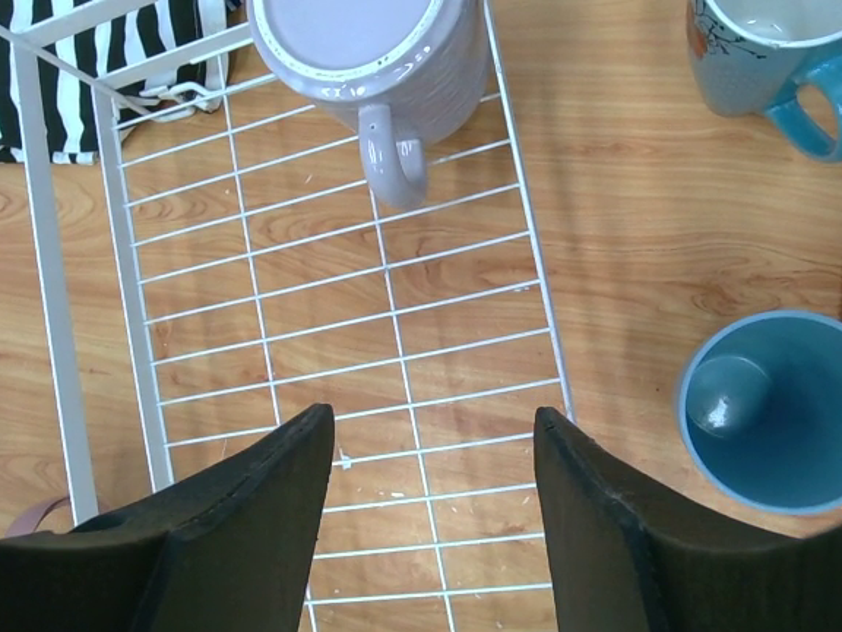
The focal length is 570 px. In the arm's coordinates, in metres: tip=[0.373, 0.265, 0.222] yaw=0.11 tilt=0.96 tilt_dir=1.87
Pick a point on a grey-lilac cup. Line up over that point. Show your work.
Grey-lilac cup: at (366, 44)
Spot straight below the gripper: (530, 401)
Error right in the picture ≈ -0.050 m
Error up in the picture ≈ 0.151 m
Picture right, in the arm's axes = (cos(yaw), sin(yaw)) = (cos(0.11), sin(0.11)) = (0.994, 0.110)
Picture up, in the arm's axes = (-sin(yaw), cos(yaw)) = (-0.110, 0.994)
Move = error right × picture right + error up × picture up = -0.050 × (0.994, 0.110) + 0.151 × (-0.110, 0.994) = (-0.066, 0.145) m
New position = tip + move = (0.373, 0.265) + (-0.066, 0.145) = (0.307, 0.410) m
Distance to move = √((-0.066)² + 0.145²) = 0.159 m
Already lined up (within 0.02 m)? 0.159 ≥ 0.02, so no
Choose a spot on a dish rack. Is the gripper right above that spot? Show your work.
Dish rack: at (51, 293)
Spot straight below the gripper: (530, 401)
Error right in the picture ≈ -0.245 m
Error up in the picture ≈ 0.058 m
Picture right, in the arm's axes = (cos(yaw), sin(yaw)) = (cos(0.11), sin(0.11)) = (0.994, 0.110)
Picture up, in the arm's axes = (-sin(yaw), cos(yaw)) = (-0.110, 0.994)
Move = error right × picture right + error up × picture up = -0.245 × (0.994, 0.110) + 0.058 × (-0.110, 0.994) = (-0.250, 0.031) m
New position = tip + move = (0.373, 0.265) + (-0.250, 0.031) = (0.123, 0.296) m
Distance to move = √((-0.250)² + 0.031²) = 0.252 m
Lined up (within 0.02 m)? 0.252 ≥ 0.02, so no
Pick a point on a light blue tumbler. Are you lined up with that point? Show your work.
Light blue tumbler: at (790, 410)
Spot straight below the gripper: (530, 401)
Error right in the picture ≈ 0.136 m
Error up in the picture ≈ -0.003 m
Picture right, in the arm's axes = (cos(yaw), sin(yaw)) = (cos(0.11), sin(0.11)) = (0.994, 0.110)
Picture up, in the arm's axes = (-sin(yaw), cos(yaw)) = (-0.110, 0.994)
Move = error right × picture right + error up × picture up = 0.136 × (0.994, 0.110) + (-0.003) × (-0.110, 0.994) = (0.136, 0.012) m
New position = tip + move = (0.373, 0.265) + (0.136, 0.012) = (0.509, 0.277) m
Distance to move = √(0.136² + 0.012²) = 0.137 m
Lined up (within 0.02 m)? 0.137 ≥ 0.02, so no
